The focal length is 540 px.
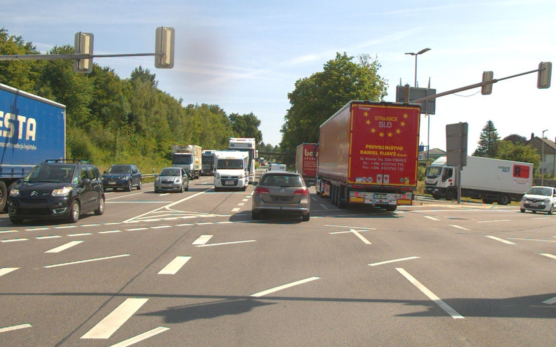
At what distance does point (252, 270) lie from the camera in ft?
27.0

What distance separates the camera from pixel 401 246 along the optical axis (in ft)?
37.0

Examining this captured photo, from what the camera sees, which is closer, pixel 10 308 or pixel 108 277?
pixel 10 308

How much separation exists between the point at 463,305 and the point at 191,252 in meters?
5.18

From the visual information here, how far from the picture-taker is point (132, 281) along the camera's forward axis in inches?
288

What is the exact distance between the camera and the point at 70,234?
12.4 m

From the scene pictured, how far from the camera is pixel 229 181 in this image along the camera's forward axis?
34616mm

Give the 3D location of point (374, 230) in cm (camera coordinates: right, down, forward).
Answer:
(254, 144, 1426)

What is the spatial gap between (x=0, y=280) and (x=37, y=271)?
66 centimetres

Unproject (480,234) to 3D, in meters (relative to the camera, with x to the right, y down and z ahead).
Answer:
(5.38, 1.56, 14.29)

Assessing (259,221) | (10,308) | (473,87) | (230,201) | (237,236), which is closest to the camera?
(10,308)

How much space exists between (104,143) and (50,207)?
6260 centimetres

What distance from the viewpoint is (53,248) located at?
10178 millimetres

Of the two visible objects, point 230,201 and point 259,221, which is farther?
point 230,201

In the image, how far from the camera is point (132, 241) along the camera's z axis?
11.2 m

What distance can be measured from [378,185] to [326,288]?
48.9 feet

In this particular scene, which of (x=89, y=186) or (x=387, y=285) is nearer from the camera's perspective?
(x=387, y=285)

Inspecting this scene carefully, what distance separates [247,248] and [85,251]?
2.91 meters

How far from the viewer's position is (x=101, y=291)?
672cm

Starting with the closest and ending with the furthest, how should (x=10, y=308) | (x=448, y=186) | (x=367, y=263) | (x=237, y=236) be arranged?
(x=10, y=308) < (x=367, y=263) < (x=237, y=236) < (x=448, y=186)

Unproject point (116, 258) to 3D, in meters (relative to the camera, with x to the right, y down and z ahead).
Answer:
(-2.65, 1.34, 9.05)

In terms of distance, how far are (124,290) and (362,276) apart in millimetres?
3326

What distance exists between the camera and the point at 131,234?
480 inches
